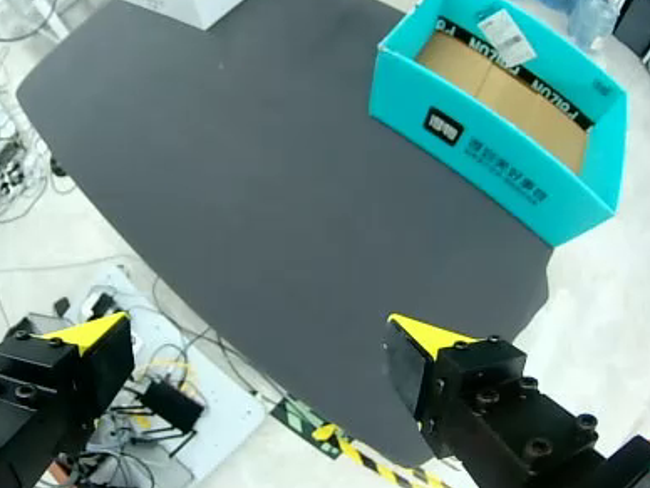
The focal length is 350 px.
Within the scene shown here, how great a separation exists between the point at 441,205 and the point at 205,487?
4.074ft

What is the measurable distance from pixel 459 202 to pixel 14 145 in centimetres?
213.1

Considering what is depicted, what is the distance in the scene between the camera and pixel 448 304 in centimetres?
48.8

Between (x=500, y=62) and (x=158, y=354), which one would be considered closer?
(x=500, y=62)

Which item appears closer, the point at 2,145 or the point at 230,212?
the point at 230,212

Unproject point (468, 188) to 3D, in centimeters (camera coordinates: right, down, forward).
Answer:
(23.3, -8.1, 53.4)

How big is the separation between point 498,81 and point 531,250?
32.9 centimetres

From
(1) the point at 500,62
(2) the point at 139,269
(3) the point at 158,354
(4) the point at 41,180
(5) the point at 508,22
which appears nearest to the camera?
(5) the point at 508,22

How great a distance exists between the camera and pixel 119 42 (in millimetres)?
617

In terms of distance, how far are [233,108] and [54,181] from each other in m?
1.393

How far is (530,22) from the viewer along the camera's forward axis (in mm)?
462

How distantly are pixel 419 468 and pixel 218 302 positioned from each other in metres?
1.105

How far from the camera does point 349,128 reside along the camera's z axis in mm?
557

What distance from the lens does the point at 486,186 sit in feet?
1.691

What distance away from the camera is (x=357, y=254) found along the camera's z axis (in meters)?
0.505

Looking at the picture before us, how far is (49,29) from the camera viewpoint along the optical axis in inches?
60.98

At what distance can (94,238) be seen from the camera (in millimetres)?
1280

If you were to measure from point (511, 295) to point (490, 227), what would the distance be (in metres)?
0.113

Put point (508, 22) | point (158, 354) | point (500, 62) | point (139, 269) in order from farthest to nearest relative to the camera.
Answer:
point (139, 269)
point (158, 354)
point (500, 62)
point (508, 22)

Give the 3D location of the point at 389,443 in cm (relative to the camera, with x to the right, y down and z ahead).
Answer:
(10.1, 28.0, 43.8)

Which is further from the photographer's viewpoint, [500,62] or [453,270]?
[500,62]

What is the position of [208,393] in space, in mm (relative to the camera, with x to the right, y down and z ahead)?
(-358, 502, 1052)

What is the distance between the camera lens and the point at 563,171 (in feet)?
1.233
